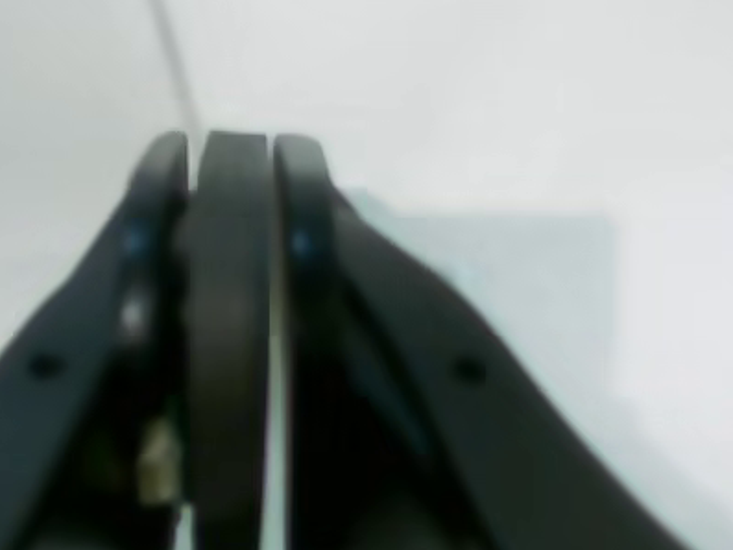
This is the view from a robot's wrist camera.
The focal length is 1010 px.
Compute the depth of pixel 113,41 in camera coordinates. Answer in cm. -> 17.3
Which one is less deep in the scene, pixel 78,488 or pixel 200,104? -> pixel 78,488
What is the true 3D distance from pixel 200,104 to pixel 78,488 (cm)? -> 11.2
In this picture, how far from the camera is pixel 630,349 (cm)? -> 18.7
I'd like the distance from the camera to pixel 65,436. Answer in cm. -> 7.2
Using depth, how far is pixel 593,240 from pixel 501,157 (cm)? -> 2.2
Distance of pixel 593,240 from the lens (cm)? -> 18.2
